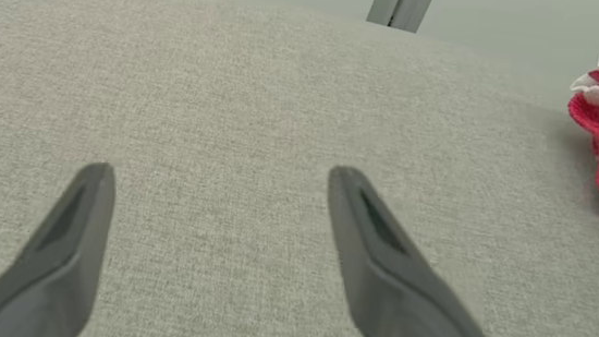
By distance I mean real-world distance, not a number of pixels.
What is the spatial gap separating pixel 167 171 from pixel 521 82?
0.305 m

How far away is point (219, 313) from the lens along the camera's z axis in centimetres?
20.1

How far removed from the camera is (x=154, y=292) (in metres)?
0.198

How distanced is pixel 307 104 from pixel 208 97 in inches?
2.34

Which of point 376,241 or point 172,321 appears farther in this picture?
point 172,321

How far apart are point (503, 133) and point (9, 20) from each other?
0.318 metres

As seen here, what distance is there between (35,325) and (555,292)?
0.245m

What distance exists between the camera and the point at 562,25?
0.796 metres

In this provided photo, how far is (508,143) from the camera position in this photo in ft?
1.134

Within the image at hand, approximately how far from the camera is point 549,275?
0.267 meters

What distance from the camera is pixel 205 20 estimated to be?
0.375m

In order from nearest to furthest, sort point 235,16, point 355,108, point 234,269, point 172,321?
point 172,321 → point 234,269 → point 355,108 → point 235,16

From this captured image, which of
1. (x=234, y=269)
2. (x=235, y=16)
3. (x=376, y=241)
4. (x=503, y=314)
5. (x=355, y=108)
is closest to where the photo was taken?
(x=376, y=241)

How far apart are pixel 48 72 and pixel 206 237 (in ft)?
0.456

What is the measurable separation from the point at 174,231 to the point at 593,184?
0.248 meters

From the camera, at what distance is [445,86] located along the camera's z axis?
0.389m

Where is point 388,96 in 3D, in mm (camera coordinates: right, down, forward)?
(55, -46, 351)

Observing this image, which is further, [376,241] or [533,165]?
[533,165]

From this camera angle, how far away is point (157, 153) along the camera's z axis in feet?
0.824

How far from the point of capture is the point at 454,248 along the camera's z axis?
26.2cm

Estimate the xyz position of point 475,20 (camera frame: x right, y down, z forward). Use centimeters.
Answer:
(24.2, -20.9, 79.0)

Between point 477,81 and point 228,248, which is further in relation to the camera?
point 477,81

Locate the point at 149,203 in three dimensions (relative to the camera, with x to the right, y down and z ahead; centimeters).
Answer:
(-6.5, 1.5, 22.8)
